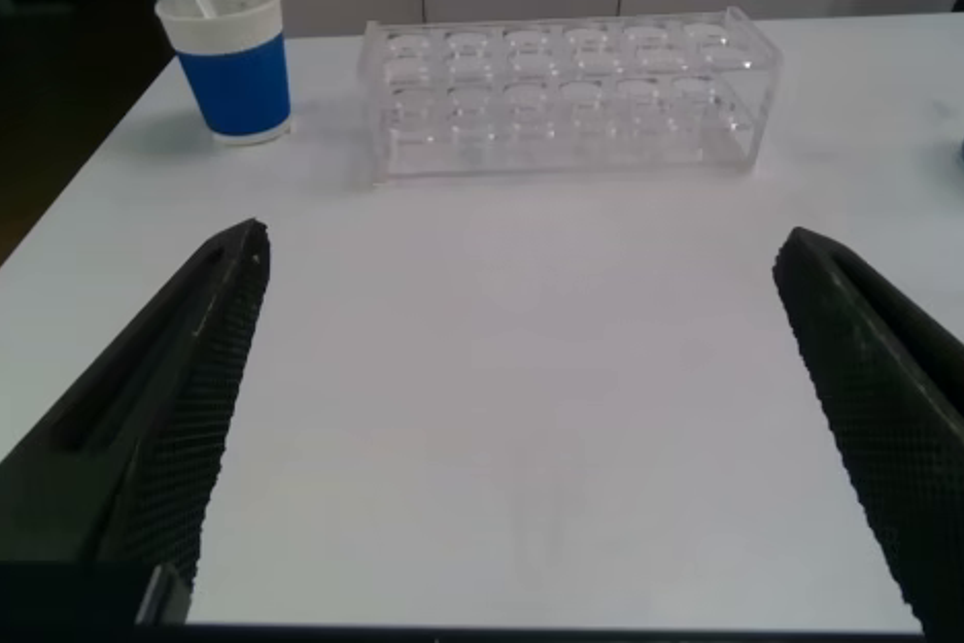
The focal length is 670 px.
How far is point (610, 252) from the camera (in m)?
0.357
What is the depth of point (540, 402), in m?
0.284
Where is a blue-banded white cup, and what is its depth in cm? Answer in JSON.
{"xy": [231, 44], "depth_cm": 40.6}
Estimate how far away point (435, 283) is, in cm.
34.4
